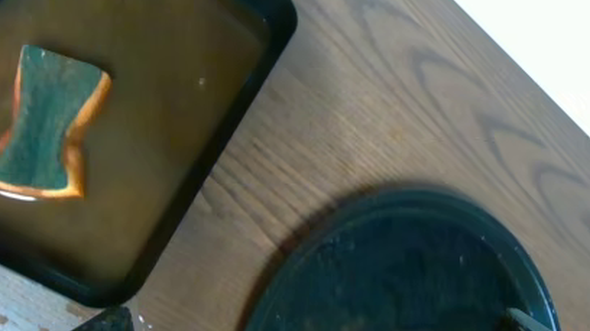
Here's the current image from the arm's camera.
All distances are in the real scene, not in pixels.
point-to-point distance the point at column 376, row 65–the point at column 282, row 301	24.0 cm
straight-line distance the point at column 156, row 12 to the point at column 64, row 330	24.0 cm
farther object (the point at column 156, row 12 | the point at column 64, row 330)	the point at column 156, row 12
